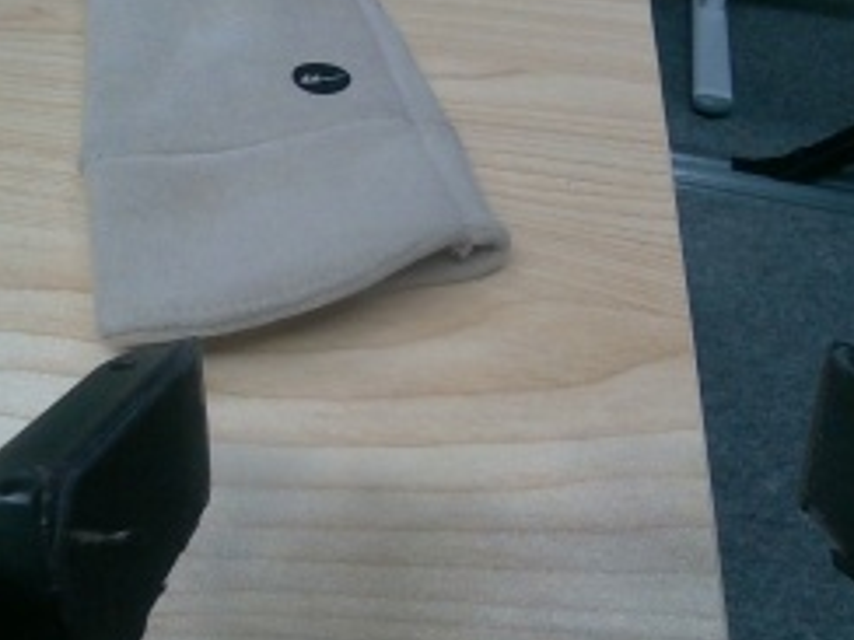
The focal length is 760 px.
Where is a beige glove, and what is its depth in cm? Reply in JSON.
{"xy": [278, 173], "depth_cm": 17.0}
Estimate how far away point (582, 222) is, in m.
0.184
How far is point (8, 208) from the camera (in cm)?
17.5
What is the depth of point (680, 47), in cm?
149.5
